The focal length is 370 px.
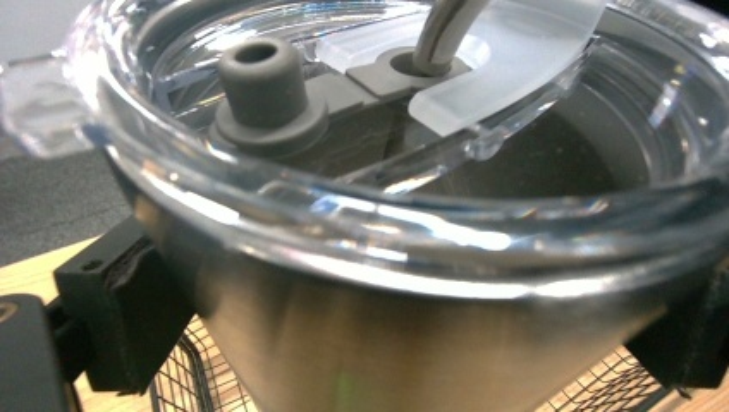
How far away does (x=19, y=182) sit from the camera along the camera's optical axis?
3.870 feet

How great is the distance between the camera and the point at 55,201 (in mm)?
1131

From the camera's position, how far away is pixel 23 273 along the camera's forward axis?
0.923 ft

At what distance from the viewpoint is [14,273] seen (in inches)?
11.07

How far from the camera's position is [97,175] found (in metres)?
1.209

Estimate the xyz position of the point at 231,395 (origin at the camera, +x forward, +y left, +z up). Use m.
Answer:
(0.235, 0.084, -0.120)

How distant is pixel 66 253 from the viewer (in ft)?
0.966

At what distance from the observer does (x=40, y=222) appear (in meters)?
1.077

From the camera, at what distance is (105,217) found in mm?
1097

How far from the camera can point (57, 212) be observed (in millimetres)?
1105
